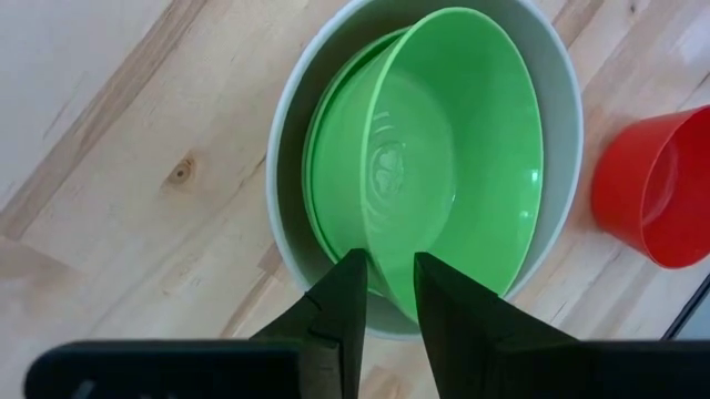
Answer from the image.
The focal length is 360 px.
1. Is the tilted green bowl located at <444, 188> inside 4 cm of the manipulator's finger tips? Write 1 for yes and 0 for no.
0
